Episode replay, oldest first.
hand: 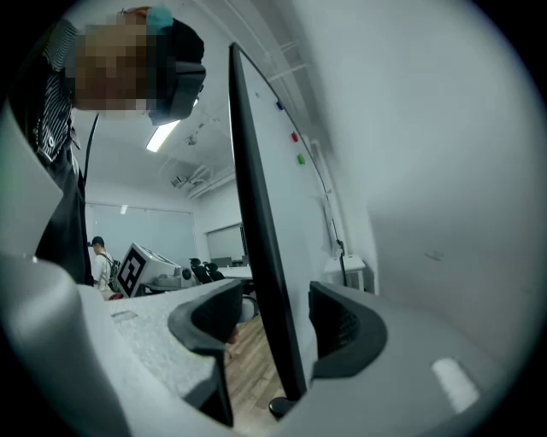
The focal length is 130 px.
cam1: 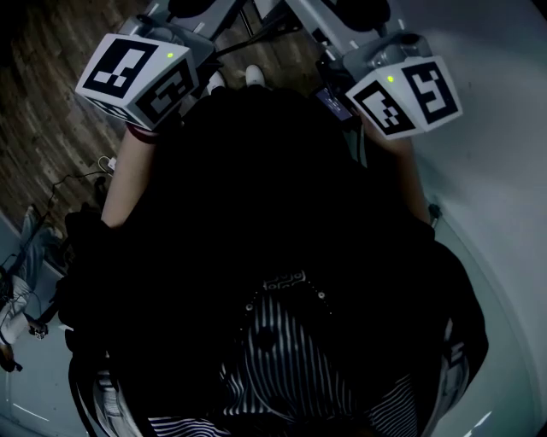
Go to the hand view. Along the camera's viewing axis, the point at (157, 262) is 12.8 cm out.
